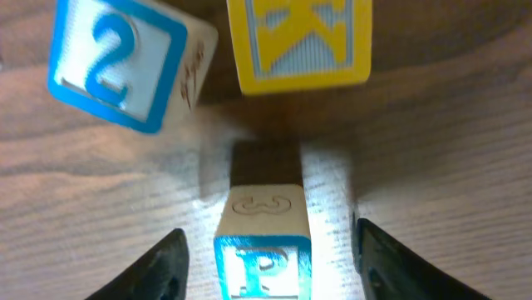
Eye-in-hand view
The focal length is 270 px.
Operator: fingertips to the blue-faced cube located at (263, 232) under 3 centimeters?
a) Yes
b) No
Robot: a
